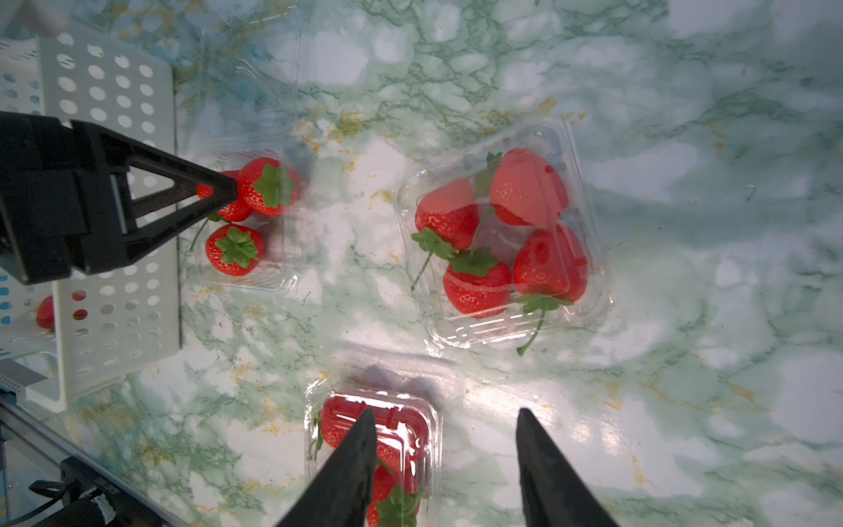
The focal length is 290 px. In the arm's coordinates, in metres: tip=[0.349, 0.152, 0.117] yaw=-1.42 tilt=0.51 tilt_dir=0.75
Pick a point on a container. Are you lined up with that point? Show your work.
Container: pixel (505, 191)
Where the gripper would land: (486, 331)
Error right in the image ≈ 0.013 m
Error up in the image ≈ 0.081 m
Image right, in the arm's axes = (cos(yaw), sin(yaw)) = (cos(-1.42), sin(-1.42)) = (0.150, -0.989)
Image up, in the arm's axes = (-sin(yaw), cos(yaw)) = (0.989, 0.150)
Move = error right × image right + error up × image up = 0.013 × (0.150, -0.989) + 0.081 × (0.989, 0.150) = (0.082, -0.001) m
New position = tip + move = (0.349, 0.152) + (0.082, -0.001) = (0.431, 0.151) m
Length of the move = √(0.082² + (-0.001)²) = 0.082 m
Lined up (within 0.02 m)? 0.082 ≥ 0.02, so no
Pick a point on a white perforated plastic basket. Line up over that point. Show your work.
White perforated plastic basket: pixel (127, 337)
Where the gripper would land: (486, 331)
Error right in the image ≈ -0.302 m
Error up in the image ≈ -0.023 m
Image right, in the arm's axes = (cos(yaw), sin(yaw)) = (cos(-1.42), sin(-1.42)) = (0.150, -0.989)
Image up, in the arm's axes = (-sin(yaw), cos(yaw)) = (0.989, 0.150)
Move = error right × image right + error up × image up = -0.302 × (0.150, -0.989) + (-0.023) × (0.989, 0.150) = (-0.068, 0.295) m
New position = tip + move = (0.349, 0.152) + (-0.068, 0.295) = (0.281, 0.447) m
Length of the move = √((-0.068)² + 0.295²) = 0.303 m
Already lined up (within 0.02 m)? 0.303 ≥ 0.02, so no
